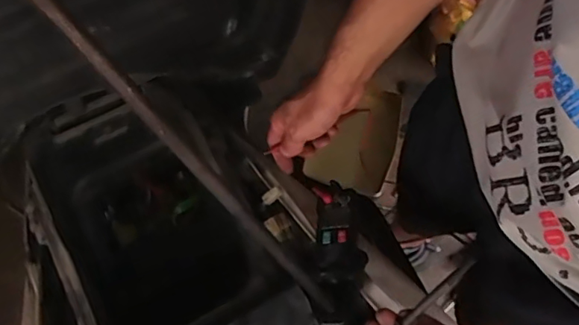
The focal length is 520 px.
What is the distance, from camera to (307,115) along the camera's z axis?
519mm

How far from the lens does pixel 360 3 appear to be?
454 mm

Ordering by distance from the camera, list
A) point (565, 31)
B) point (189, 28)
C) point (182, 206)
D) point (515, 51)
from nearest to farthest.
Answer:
point (565, 31) → point (515, 51) → point (189, 28) → point (182, 206)

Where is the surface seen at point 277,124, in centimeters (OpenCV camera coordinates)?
(-1.3, -4.1, 56.9)

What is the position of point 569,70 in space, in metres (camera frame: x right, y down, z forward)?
(0.143, -0.047, 0.267)

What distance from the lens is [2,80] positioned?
359mm

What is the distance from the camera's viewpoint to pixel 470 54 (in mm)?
438

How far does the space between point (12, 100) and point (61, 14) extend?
0.399ft

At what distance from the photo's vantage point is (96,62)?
315 millimetres

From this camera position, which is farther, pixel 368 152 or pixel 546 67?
pixel 368 152

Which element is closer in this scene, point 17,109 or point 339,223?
point 17,109

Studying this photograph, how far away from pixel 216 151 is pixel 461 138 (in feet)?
1.101

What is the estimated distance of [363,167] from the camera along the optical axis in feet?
4.617

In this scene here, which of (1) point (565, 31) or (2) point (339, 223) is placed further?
(2) point (339, 223)

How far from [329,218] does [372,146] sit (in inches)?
32.04

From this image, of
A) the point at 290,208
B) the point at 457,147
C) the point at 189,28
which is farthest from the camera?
the point at 290,208

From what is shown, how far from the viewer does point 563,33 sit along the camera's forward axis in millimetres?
262

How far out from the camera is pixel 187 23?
40.8 centimetres

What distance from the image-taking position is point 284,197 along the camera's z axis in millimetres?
678

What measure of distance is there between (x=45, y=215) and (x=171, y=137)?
1.281ft

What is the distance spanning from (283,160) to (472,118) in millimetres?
249

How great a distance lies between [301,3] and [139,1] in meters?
0.141

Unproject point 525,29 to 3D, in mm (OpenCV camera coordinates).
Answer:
(165, -93, 365)
